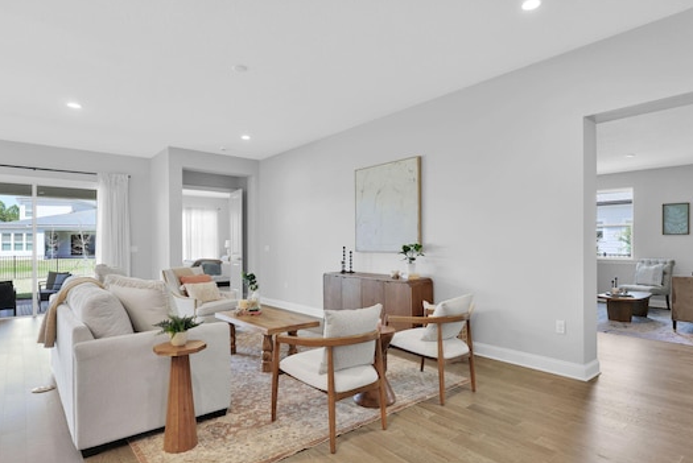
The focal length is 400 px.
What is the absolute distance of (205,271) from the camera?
10.2 metres

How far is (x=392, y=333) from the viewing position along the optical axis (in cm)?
300

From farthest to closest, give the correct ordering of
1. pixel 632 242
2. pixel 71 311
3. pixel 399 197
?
pixel 632 242, pixel 399 197, pixel 71 311

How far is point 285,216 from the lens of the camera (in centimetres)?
730

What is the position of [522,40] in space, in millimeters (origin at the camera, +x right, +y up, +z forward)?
(1458, 1584, 3360)

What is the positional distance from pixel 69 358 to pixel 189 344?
0.77m

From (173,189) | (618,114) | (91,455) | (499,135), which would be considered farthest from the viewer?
(173,189)

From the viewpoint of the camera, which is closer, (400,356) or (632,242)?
(400,356)

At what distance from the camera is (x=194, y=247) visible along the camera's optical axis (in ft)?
38.5

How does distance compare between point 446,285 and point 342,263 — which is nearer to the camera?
point 446,285

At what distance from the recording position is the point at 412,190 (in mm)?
4925

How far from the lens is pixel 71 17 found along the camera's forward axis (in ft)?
9.91

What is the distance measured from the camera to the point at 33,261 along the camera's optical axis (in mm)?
6816

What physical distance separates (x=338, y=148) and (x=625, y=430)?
15.9 feet

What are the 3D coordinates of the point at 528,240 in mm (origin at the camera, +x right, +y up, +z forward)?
(1750, -91, 3836)

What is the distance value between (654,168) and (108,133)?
9.71 meters

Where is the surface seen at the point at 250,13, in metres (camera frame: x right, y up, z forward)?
(-0.70, 1.58, 2.99)

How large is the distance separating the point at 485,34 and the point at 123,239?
264 inches

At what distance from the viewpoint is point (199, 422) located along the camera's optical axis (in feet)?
8.86

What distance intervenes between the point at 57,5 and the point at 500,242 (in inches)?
162

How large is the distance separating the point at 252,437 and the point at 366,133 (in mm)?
4264

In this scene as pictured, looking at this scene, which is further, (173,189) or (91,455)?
(173,189)

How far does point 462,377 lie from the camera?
3.52 metres
